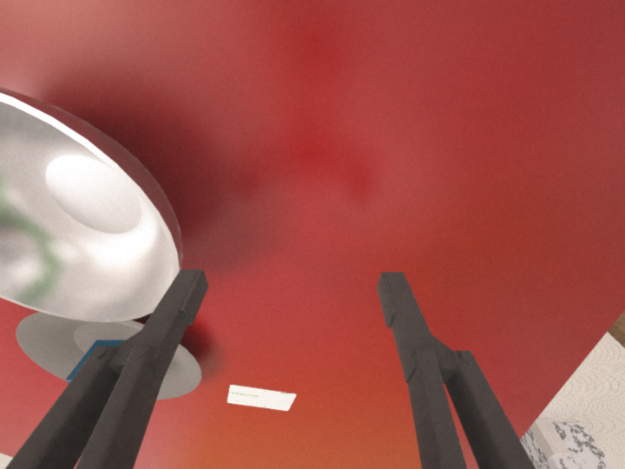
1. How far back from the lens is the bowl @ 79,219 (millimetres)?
approximately 175 millimetres
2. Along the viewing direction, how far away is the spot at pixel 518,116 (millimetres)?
approximately 136 millimetres
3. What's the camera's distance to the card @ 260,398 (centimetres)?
approximately 33.9 centimetres
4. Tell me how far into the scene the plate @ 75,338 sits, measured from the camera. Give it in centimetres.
approximately 26.0 centimetres
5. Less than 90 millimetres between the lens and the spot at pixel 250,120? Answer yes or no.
no
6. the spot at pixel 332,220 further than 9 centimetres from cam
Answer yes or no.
yes
